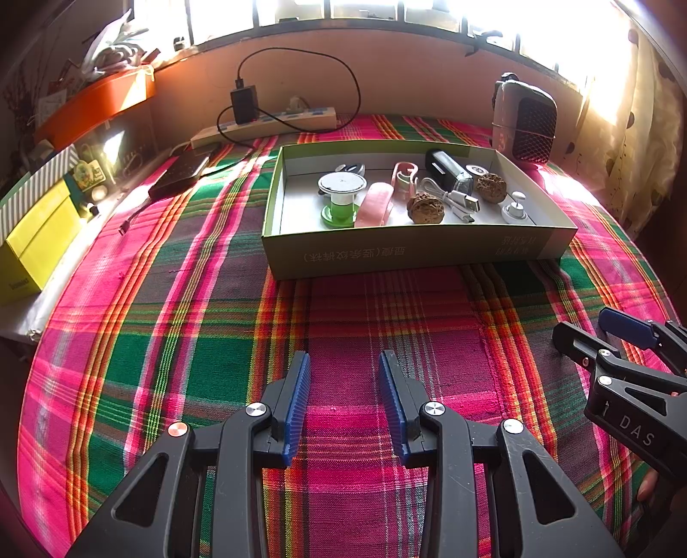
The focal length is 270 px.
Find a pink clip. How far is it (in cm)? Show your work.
Pixel: (375, 208)
Endpoints: (362, 202), (390, 212)
Apparent size = sqrt((390 - 362)^2 + (212 - 202)^2) = 30 px
Actual size: about 2.0 cm
Distance from the camera = focal length * actual size / apparent size = 270 * 2.0 / 30 = 18.0 cm
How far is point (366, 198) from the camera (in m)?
0.176
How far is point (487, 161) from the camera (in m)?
0.248
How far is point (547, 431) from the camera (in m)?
0.094
